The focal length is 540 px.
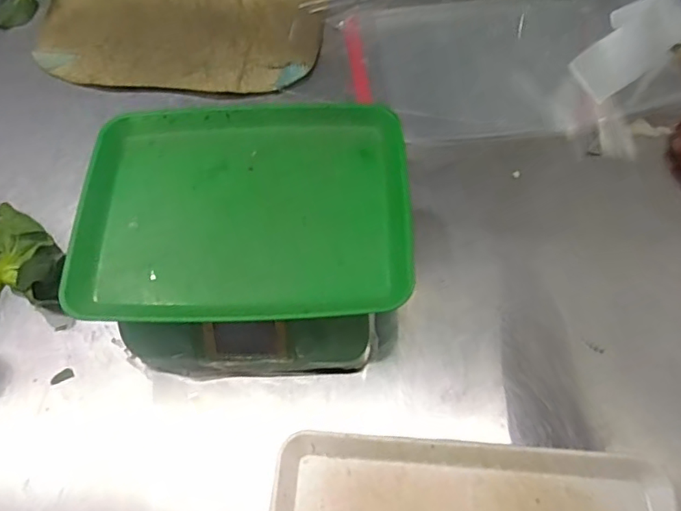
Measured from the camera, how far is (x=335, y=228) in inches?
19.34

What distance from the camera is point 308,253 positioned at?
489mm

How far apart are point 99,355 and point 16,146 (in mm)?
316

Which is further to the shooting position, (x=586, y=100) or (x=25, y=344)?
(x=586, y=100)

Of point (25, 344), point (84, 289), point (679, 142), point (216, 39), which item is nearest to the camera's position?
point (84, 289)

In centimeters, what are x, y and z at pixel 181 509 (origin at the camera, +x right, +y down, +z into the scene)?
(-13.9, 22.2, 47.4)

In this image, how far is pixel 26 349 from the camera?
54.6 cm

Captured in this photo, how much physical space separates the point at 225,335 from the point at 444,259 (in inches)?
9.52

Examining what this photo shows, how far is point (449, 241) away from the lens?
1.938ft

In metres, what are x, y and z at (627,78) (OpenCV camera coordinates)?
(0.336, -0.208, 0.637)

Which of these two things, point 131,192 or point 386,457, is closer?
point 386,457

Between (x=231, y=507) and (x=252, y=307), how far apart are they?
179mm

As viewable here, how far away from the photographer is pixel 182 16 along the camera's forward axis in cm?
75.7

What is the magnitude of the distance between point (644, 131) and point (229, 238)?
0.50 meters

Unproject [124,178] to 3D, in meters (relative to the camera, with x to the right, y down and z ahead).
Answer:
(-0.202, -0.072, 0.507)

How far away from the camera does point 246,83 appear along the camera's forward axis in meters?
0.69

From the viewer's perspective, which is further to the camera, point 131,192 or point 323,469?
point 131,192

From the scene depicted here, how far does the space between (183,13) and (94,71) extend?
0.15 meters

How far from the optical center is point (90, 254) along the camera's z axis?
0.47 meters

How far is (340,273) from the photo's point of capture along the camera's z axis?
47.1 cm

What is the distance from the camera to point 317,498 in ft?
1.29

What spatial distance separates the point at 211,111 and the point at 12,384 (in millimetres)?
331

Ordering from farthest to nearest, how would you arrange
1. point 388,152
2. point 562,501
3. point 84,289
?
point 388,152 → point 84,289 → point 562,501
